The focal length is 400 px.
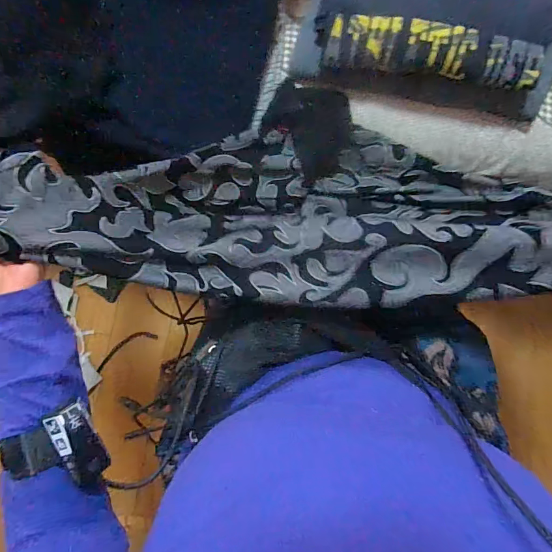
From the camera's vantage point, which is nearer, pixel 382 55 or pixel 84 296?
pixel 382 55

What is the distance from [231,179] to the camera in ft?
1.620

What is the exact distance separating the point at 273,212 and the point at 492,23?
320 mm

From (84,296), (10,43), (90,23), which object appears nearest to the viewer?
(10,43)

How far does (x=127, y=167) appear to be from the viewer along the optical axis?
0.417 meters

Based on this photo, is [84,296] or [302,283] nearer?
[302,283]

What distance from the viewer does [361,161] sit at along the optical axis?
50.9cm

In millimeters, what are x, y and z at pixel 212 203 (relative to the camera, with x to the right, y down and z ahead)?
(-82, -95, 501)

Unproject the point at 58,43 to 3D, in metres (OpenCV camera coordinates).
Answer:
(-0.216, -0.231, 0.356)

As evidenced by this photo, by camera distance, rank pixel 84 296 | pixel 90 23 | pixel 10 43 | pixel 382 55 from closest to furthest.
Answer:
pixel 10 43 < pixel 90 23 < pixel 382 55 < pixel 84 296

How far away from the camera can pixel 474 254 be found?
0.424 m

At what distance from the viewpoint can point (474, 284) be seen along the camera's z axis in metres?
0.427

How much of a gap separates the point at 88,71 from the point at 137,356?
74.2cm

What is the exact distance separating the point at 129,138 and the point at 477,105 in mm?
412

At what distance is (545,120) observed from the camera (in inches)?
20.40

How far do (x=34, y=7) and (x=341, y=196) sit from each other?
38.8 centimetres

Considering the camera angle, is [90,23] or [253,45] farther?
[253,45]

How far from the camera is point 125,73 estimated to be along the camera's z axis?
0.408m

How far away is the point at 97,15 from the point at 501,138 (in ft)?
1.643

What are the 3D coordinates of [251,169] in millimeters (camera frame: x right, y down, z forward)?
(-32, -136, 489)

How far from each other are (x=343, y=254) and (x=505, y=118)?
27.3cm

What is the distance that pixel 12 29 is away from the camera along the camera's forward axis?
1.061 ft

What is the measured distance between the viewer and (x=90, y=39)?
378 millimetres
